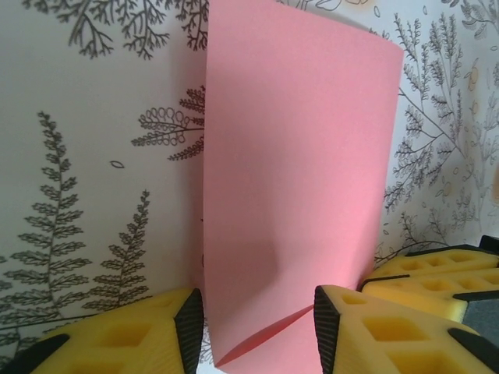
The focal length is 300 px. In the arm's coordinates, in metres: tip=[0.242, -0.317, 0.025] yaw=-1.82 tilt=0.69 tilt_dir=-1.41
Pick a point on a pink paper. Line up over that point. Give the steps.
Pink paper: at (302, 85)
Spot straight below the gripper: (242, 288)
Error right in the image ≈ 0.024 m
Error up in the image ≈ 0.066 m
Image right, in the arm's axes = (cos(yaw), sin(yaw)) = (cos(-1.82), sin(-1.82)) = (-0.247, -0.969)
Image up, in the arm's axes = (-sin(yaw), cos(yaw)) = (0.969, -0.247)
Move = error right * image right + error up * image up = 0.024 * (-0.247, -0.969) + 0.066 * (0.969, -0.247) = (0.058, -0.040) m
Target = tip + move = (0.242, -0.317) + (0.058, -0.040) = (0.300, -0.357) m
Length of the move = sqrt(0.058^2 + (-0.040)^2) = 0.070 m
Already lined up (within 0.02 m)? 0.070 >= 0.02, so no
